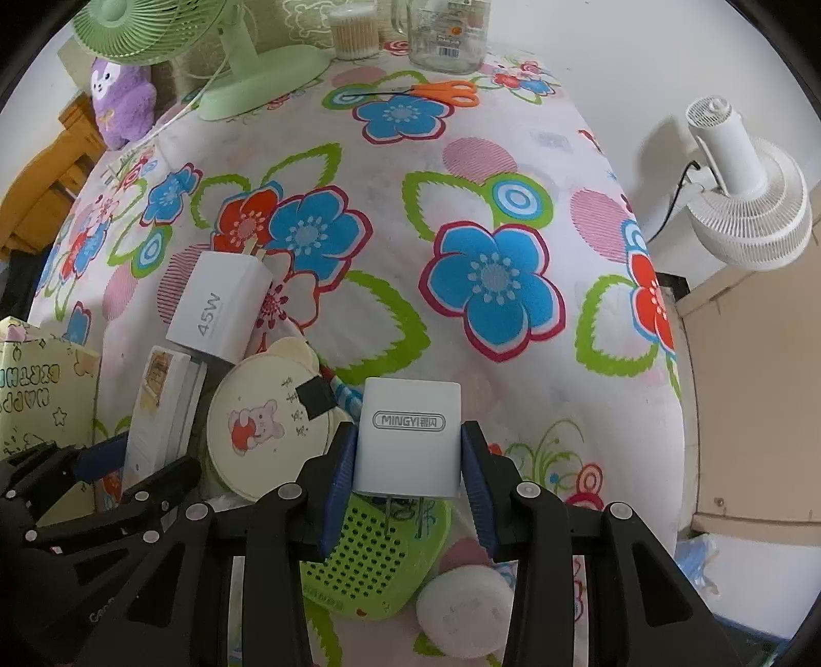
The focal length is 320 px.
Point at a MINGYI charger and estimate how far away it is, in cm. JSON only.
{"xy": [407, 438], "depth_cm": 11.1}
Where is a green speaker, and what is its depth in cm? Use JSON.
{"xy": [364, 559], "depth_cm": 12.3}
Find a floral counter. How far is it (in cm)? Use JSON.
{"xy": [492, 204], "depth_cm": 17.9}
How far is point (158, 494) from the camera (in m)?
0.096
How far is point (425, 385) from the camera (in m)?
0.121
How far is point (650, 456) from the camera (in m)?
0.134
